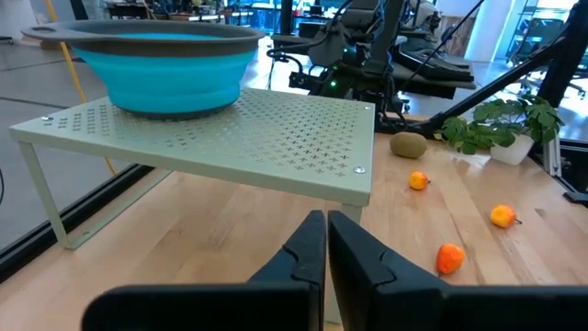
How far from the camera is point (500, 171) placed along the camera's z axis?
1.918ft

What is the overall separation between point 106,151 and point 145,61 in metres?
0.08

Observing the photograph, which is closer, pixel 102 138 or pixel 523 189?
pixel 102 138

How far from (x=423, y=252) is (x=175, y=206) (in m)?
0.34

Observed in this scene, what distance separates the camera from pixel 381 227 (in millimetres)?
412

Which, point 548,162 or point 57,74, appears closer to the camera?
point 548,162

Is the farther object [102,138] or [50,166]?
[50,166]

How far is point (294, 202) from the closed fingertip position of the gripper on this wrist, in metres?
0.34

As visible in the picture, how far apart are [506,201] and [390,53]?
389 mm

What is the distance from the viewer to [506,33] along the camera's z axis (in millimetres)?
4136

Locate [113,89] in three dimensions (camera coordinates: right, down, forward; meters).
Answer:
(-0.176, -0.076, 0.284)

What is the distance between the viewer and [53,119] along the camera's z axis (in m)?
0.29

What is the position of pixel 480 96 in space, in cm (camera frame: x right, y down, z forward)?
(41.4, -16.2, 66.2)

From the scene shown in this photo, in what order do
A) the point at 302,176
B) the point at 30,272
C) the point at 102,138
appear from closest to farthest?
the point at 302,176 → the point at 102,138 → the point at 30,272

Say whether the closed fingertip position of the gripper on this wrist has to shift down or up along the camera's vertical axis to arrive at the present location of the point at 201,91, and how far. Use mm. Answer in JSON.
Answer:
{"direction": "up", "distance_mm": 94}

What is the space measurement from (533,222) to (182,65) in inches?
20.44

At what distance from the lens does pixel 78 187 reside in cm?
190.1

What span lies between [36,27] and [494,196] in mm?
633

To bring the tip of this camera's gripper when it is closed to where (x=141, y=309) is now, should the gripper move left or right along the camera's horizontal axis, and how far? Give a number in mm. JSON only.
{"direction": "left", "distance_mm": 29}

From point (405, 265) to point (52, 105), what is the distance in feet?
13.15

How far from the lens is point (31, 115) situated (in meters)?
2.84

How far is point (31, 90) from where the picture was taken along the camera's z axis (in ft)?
11.31

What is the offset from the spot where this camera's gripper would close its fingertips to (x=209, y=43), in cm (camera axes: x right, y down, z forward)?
(-8.4, -12.5, 14.1)

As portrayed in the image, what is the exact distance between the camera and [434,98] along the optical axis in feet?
3.47

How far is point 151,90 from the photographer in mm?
271

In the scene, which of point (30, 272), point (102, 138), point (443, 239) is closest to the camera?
point (102, 138)

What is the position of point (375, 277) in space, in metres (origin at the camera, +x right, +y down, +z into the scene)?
(0.016, 0.022, 0.061)
